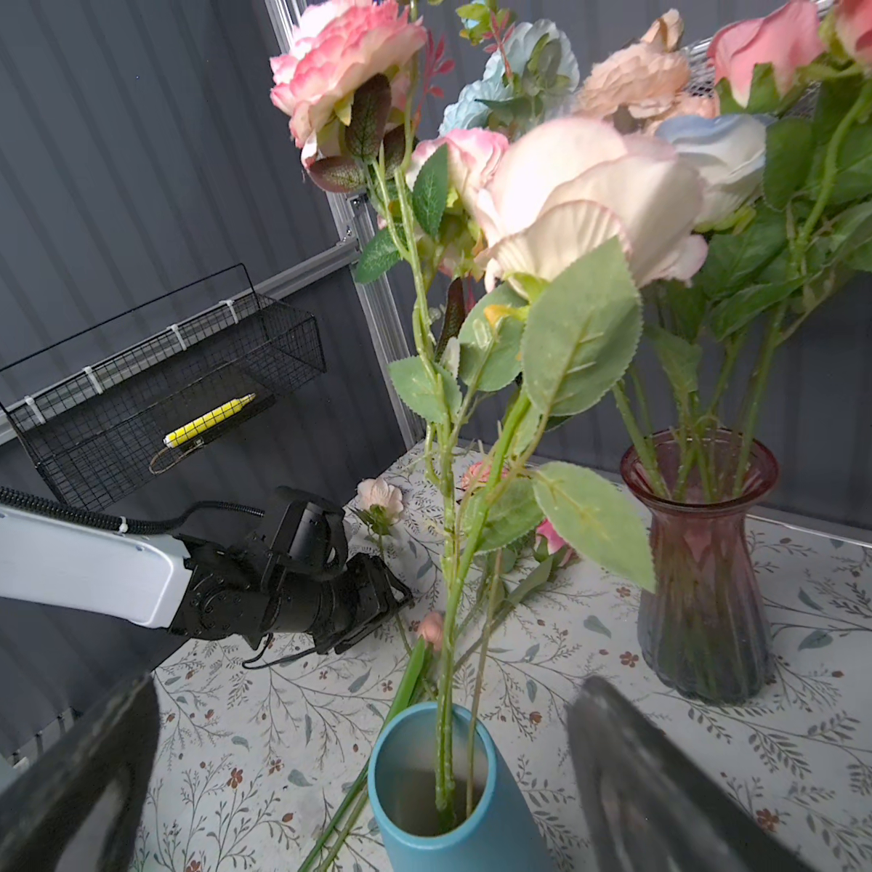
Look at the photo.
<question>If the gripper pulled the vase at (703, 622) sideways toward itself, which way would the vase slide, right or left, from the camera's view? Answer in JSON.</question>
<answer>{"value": "left"}</answer>
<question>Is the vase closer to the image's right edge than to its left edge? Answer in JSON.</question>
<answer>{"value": "yes"}</answer>
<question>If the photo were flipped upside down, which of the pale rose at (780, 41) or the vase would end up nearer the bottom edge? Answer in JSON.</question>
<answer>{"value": "the pale rose"}</answer>
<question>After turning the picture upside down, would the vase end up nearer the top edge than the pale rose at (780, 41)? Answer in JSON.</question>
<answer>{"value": "yes"}</answer>
